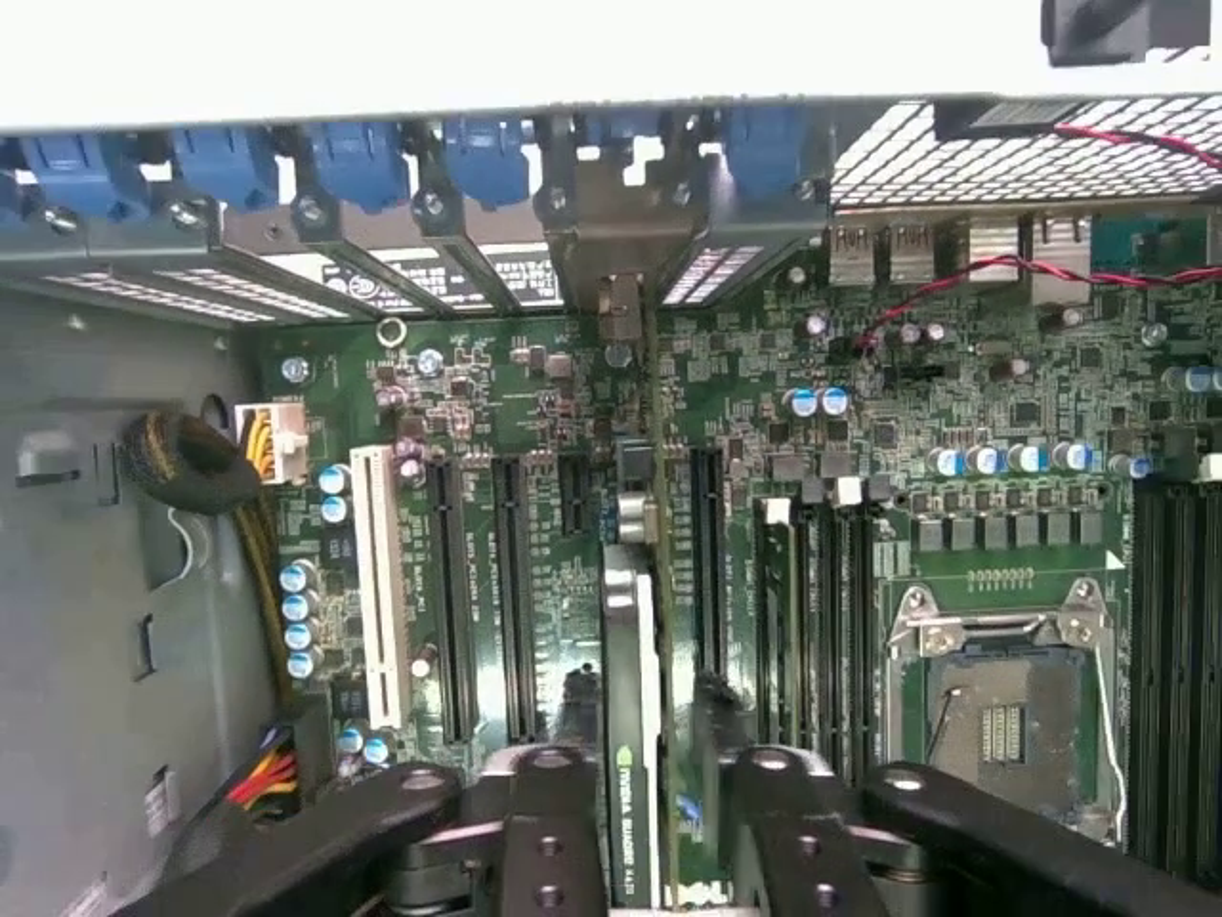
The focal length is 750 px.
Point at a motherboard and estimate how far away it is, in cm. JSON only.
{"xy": [545, 524], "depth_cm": 23.8}
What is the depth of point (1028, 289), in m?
0.208
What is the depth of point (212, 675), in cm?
20.9
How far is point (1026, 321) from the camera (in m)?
0.236
